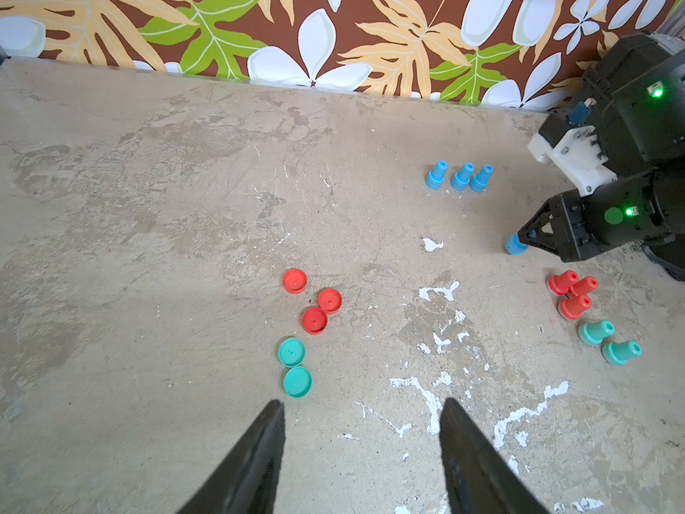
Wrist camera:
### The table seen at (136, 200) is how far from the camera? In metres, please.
The table seen at (136, 200) is at a depth of 0.357 metres.

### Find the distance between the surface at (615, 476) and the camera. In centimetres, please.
The surface at (615, 476) sits 27.7 centimetres from the camera.

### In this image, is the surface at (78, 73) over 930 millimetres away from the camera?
no

